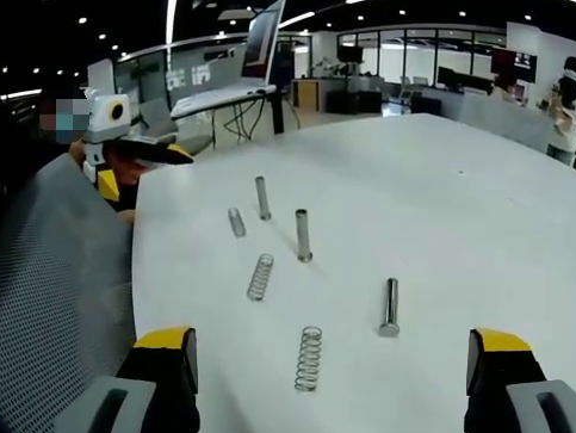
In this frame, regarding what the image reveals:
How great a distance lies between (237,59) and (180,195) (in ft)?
19.638

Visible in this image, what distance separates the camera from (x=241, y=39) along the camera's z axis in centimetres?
493.1

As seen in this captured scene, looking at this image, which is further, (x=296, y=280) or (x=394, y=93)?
(x=394, y=93)

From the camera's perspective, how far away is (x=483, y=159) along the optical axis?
19.58 inches

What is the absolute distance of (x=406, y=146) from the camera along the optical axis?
0.583 m

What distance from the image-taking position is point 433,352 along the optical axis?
0.507ft

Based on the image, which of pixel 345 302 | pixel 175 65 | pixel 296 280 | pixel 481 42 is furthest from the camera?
pixel 175 65

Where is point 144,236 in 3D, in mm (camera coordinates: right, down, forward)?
(-220, 29, 342)

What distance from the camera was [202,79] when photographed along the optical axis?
5.069m

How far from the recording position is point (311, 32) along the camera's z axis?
519.0 cm

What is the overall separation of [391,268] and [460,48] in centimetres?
635.0

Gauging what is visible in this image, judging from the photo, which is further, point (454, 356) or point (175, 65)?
point (175, 65)

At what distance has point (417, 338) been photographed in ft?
0.557

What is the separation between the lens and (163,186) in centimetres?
49.6

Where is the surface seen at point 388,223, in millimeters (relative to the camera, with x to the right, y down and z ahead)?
(129, 9, 309)

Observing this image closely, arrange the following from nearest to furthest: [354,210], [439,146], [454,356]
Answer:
1. [454,356]
2. [354,210]
3. [439,146]

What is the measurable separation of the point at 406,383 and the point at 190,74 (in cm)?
639.6

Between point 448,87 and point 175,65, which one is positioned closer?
point 448,87

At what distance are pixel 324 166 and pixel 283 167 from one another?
0.083 metres

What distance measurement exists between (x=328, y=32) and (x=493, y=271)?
6.914 meters

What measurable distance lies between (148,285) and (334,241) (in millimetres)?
227

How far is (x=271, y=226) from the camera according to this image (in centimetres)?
33.2

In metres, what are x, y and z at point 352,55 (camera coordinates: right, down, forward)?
(1.207, -3.350, 4.352)
